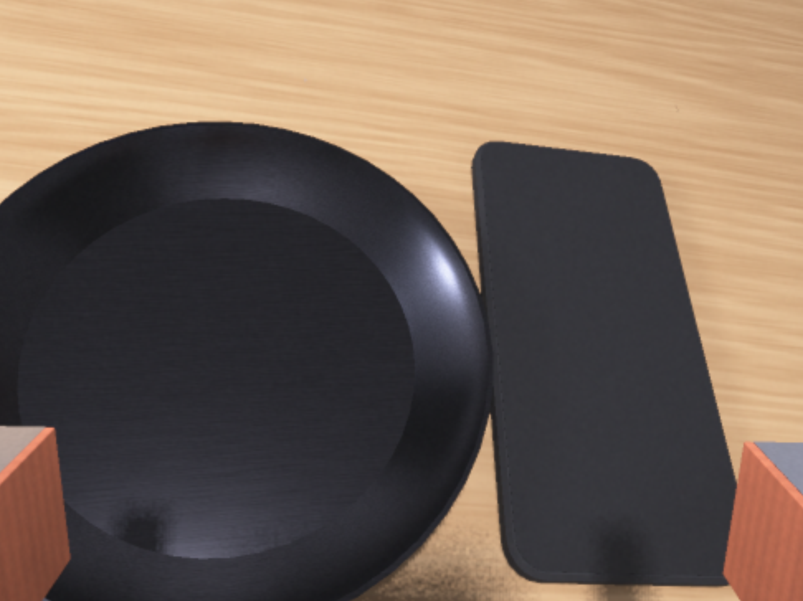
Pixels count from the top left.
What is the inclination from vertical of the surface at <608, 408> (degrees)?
90
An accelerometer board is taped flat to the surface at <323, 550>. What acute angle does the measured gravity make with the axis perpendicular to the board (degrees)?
35
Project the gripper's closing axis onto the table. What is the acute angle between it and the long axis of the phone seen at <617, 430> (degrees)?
89
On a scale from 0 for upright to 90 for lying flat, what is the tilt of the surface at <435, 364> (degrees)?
55
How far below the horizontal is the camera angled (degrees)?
60
